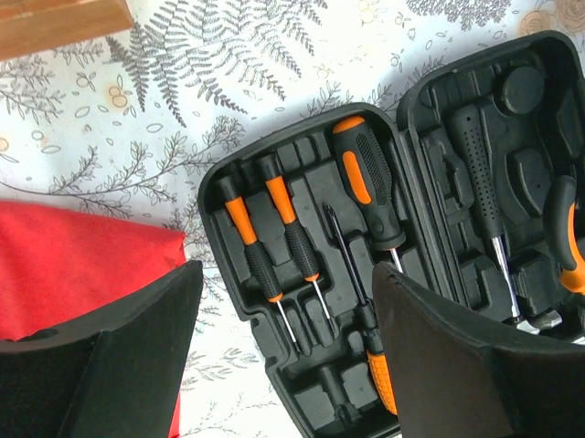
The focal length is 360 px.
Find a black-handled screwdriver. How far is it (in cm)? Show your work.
Pixel: (257, 255)
Edge pixels: (250, 269), (271, 261)
Size in pixels = sqrt((271 - 250)**2 + (269 - 261)**2) = 22 px
Real size ~ 1.5 cm
Distance from the camera = focal length * real size / size in pixels = 360 * 1.5 / 22 = 24.5 cm
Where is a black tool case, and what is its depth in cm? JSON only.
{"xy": [324, 385], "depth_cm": 27.5}
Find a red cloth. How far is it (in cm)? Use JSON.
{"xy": [68, 262], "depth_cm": 22.1}
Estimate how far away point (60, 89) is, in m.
0.22
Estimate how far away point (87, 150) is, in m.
0.23
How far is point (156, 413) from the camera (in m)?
0.10
